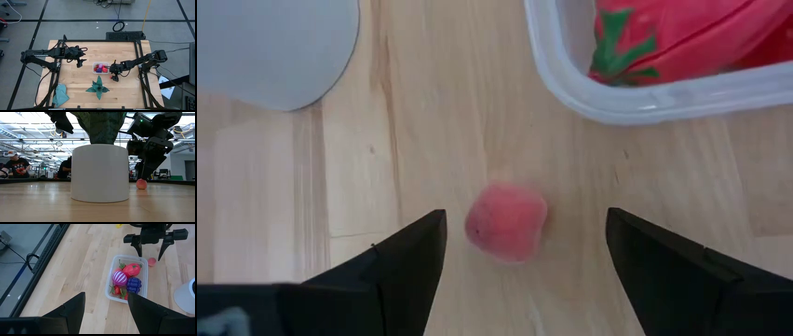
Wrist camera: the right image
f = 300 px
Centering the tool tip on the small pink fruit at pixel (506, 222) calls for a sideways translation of 6 mm to the left.
